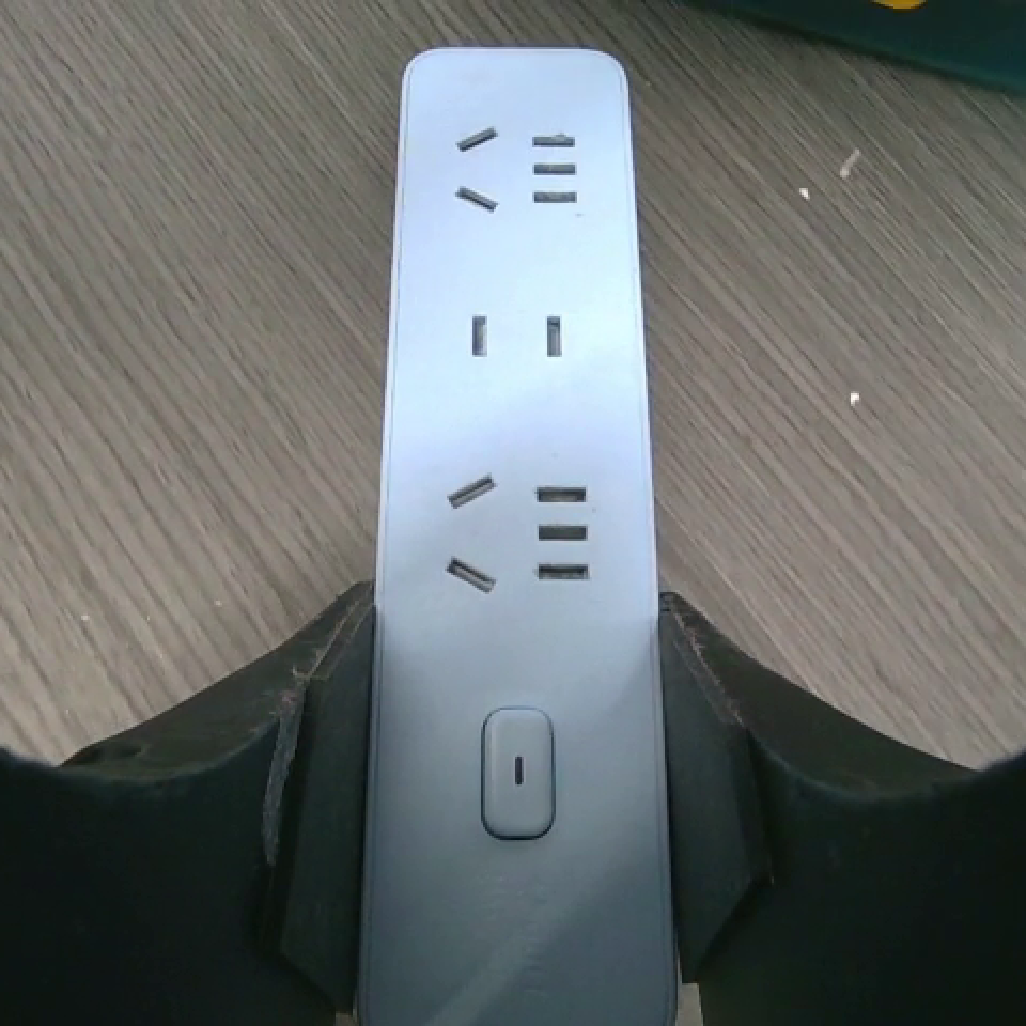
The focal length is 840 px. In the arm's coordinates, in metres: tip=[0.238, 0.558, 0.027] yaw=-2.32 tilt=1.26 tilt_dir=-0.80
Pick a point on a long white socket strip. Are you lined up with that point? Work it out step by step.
Long white socket strip: pixel (518, 903)
Where the gripper would land if it went straight down: (522, 613)
Gap right in the picture: about -0.002 m
Gap up in the picture: about -0.046 m
Picture right, in the arm's axes = (cos(yaw), sin(yaw)) = (cos(-2.32), sin(-2.32)) = (-0.681, -0.732)
Picture up, in the arm's axes = (-sin(yaw), cos(yaw)) = (0.732, -0.681)
Move = gap right * picture right + gap up * picture up = -0.002 * (-0.681, -0.732) + (-0.046) * (0.732, -0.681) = (-0.032, 0.033) m
Target = tip + move = (0.238, 0.558) + (-0.032, 0.033) = (0.206, 0.591) m
Distance to move = sqrt((-0.032)^2 + 0.033^2) = 0.046 m
Lined up (within 0.02 m)? 0.046 >= 0.02, so no
